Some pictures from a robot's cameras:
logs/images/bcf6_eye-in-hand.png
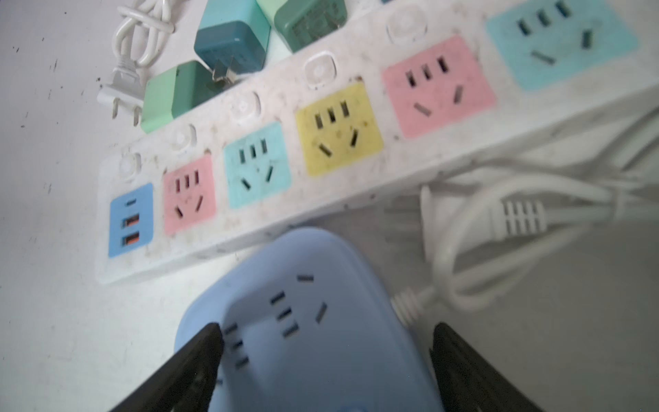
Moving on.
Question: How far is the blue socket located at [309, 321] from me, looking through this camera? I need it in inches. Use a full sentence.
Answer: From the viewpoint of this photo, the blue socket located at [309, 321] is 3.5in away.

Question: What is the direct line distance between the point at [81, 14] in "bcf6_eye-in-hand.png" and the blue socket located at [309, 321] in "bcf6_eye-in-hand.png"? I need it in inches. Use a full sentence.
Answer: A straight line from the point at [81, 14] in "bcf6_eye-in-hand.png" to the blue socket located at [309, 321] in "bcf6_eye-in-hand.png" would be 16.6in long.

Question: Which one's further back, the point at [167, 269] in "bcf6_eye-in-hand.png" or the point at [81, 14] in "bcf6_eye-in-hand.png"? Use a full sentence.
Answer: Of the point at [167, 269] in "bcf6_eye-in-hand.png" and the point at [81, 14] in "bcf6_eye-in-hand.png", the one sitting further away is the point at [81, 14] in "bcf6_eye-in-hand.png".

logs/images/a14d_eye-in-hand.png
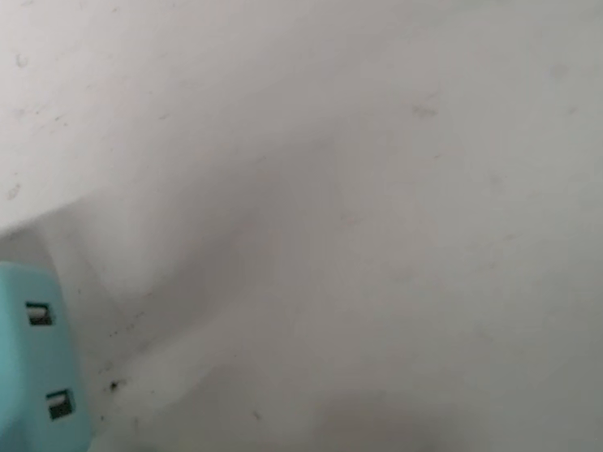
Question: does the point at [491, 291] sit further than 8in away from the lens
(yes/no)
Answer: No.

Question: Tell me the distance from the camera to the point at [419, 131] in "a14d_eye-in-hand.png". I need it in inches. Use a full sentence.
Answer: The distance between the lens and the point at [419, 131] in "a14d_eye-in-hand.png" is 4.8in.

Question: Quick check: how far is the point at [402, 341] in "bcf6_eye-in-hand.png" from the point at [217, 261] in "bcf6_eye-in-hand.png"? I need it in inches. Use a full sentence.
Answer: Going straight from the point at [402, 341] in "bcf6_eye-in-hand.png" to the point at [217, 261] in "bcf6_eye-in-hand.png" covers 4.5in.

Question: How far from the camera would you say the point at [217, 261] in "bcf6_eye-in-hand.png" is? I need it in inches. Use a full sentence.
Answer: In camera coordinates, the point at [217, 261] in "bcf6_eye-in-hand.png" has a depth of 5.7in.

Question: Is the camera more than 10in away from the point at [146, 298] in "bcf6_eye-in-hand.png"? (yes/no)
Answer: No.

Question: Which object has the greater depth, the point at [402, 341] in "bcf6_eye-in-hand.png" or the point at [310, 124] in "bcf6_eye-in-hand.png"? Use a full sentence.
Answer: Of the point at [402, 341] in "bcf6_eye-in-hand.png" and the point at [310, 124] in "bcf6_eye-in-hand.png", the one with the larger depth is the point at [310, 124] in "bcf6_eye-in-hand.png".

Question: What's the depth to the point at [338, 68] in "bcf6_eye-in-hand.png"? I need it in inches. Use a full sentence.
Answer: Along the camera's viewing axis, the point at [338, 68] in "bcf6_eye-in-hand.png" is 4.3in out.

